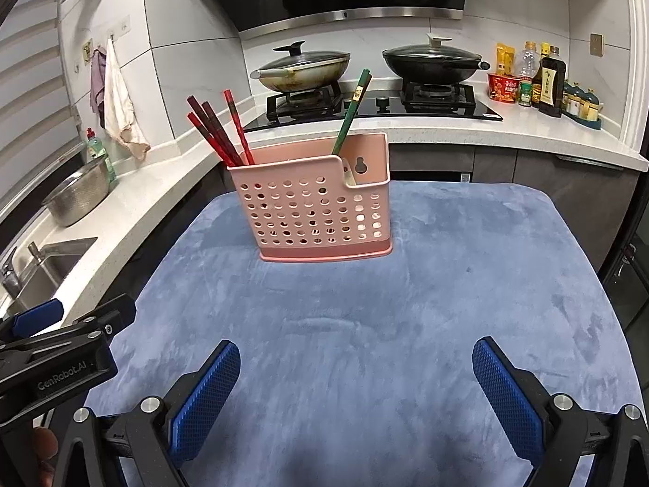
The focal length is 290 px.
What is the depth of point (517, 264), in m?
0.342
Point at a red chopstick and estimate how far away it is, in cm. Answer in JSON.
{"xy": [193, 118], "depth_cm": 25.4}
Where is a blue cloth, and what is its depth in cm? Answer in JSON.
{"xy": [356, 434], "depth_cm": 22.0}
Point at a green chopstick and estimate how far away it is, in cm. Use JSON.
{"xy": [364, 78], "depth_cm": 26.4}
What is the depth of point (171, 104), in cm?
61.1
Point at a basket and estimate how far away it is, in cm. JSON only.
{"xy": [302, 211], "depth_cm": 33.0}
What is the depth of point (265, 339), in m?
0.300
